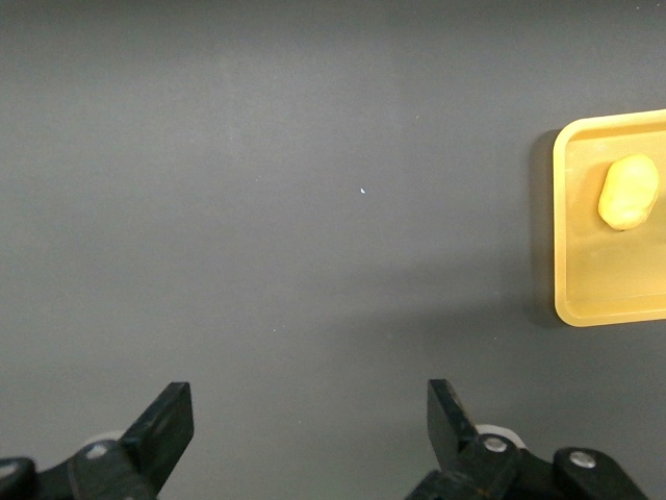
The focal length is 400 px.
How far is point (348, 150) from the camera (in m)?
0.517
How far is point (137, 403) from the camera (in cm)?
58.6
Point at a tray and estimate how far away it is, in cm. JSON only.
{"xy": [565, 208], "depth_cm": 50.5}
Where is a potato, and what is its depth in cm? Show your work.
Pixel: (628, 192)
Edge pixels: (617, 229), (641, 154)
Apparent size = sqrt((641 - 617)^2 + (229 - 154)^2) = 79 px
Actual size ≈ 9.0 cm
Depth = focal length * actual size / apparent size = 400 * 9.0 / 79 = 45.6 cm
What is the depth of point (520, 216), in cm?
52.7
